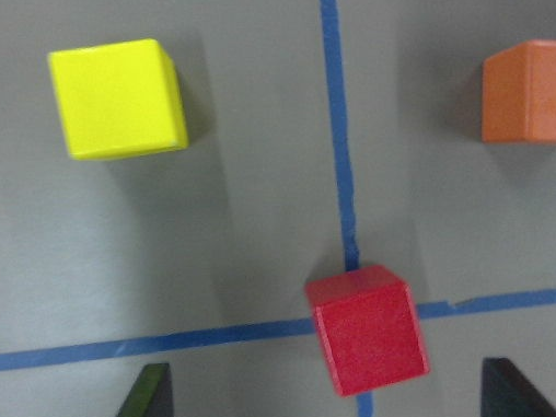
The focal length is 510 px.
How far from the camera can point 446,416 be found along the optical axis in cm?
30.8

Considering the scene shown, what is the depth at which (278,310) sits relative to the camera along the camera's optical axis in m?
0.295

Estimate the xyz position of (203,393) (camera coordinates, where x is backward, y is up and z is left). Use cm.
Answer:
(-29.7, -10.6, 4.3)

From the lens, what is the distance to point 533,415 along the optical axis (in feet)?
0.379

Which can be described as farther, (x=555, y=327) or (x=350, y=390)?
(x=555, y=327)

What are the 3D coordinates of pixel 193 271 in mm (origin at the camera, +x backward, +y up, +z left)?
(-289, -36, 48)

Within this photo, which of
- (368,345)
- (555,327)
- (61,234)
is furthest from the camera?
(555,327)

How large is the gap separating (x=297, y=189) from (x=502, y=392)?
0.173 meters

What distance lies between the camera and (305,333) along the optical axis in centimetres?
29.7

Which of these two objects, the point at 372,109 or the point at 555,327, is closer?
the point at 372,109

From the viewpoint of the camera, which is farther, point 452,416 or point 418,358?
point 452,416

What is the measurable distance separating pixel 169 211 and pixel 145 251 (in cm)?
2.6

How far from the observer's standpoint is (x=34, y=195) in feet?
0.916

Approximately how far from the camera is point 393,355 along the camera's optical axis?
250mm

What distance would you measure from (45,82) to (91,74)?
63 mm

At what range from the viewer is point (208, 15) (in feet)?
0.900

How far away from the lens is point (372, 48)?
28.2cm

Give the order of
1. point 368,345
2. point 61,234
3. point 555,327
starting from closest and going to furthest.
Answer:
1. point 368,345
2. point 61,234
3. point 555,327

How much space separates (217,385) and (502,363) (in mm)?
194

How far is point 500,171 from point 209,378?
0.679ft

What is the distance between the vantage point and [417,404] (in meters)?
0.306

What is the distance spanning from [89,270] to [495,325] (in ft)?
0.780

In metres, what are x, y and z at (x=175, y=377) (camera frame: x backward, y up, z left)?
(-0.295, -0.096, 0.058)
